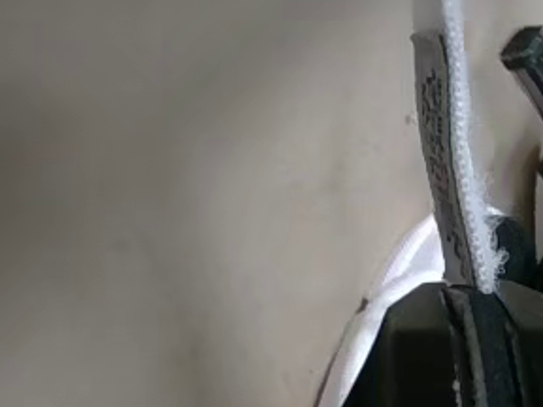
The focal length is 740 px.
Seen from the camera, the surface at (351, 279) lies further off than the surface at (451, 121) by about 10 centimetres.
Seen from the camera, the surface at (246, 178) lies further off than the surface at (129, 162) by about 2 centimetres.
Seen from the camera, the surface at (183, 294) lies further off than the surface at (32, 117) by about 2 centimetres.
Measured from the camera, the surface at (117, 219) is 12 centimetres away.
